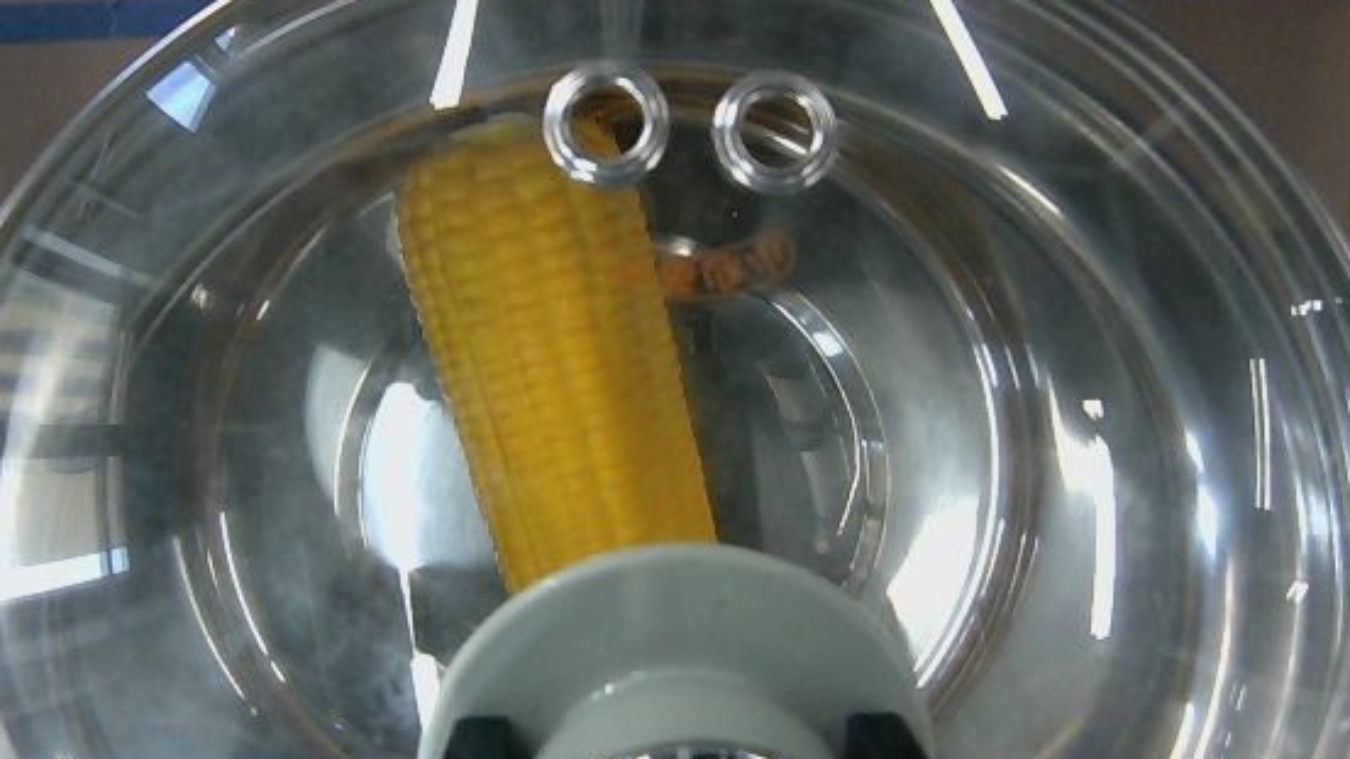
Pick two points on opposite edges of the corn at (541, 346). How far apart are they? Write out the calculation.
True size ≈ 4.7 cm
Edge pixels: (437, 374), (664, 315)
Size in pixels = sqrt((664 - 437)^2 + (374 - 315)^2) = 235 px
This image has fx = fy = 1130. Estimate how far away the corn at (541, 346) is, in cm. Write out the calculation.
Depth = focal length * true size / size in pixels = 1130 * 4.7 / 235 = 22.6 cm
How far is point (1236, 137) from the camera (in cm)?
17.2
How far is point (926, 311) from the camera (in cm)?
25.7
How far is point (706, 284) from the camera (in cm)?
26.8
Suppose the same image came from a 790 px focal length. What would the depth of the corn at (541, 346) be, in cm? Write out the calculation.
Depth = focal length * true size / size in pixels = 790 * 4.7 / 235 = 15.8 cm
